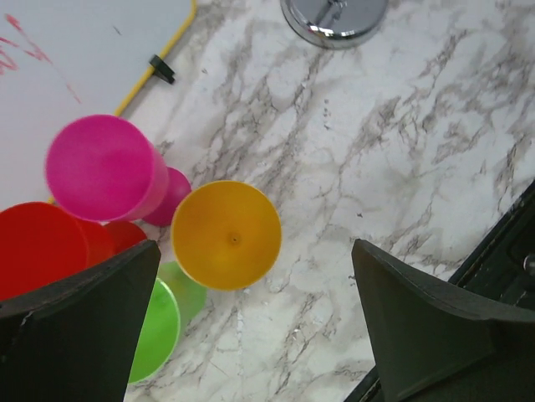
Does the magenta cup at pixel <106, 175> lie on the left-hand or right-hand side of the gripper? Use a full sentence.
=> In this image, the magenta cup at pixel <106, 175> sits on the gripper's left.
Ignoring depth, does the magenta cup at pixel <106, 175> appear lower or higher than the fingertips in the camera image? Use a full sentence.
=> In the camera image, the magenta cup at pixel <106, 175> appears higher than the fingertips.
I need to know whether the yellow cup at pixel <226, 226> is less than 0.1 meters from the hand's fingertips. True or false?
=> False
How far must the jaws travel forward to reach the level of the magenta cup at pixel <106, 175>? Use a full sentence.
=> Ignoring sideways offset, the magenta cup at pixel <106, 175> is ahead of the fingertips along the gripper's axis by 0.137 meters.
